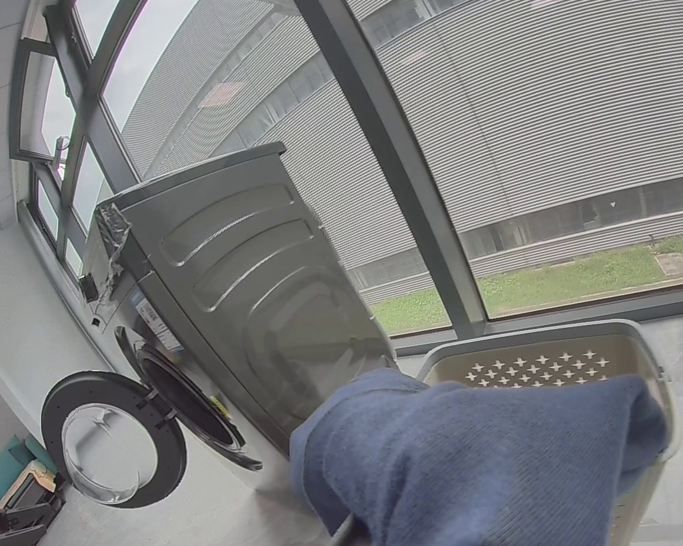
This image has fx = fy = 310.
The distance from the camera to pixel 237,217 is 54.8 centimetres.
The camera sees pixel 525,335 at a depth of 43.3 centimetres.
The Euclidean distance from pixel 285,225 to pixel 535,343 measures 51.1 centimetres.
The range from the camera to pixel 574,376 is 40.4 centimetres.
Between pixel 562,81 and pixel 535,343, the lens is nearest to pixel 535,343.
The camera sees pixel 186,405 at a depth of 76.8 centimetres.
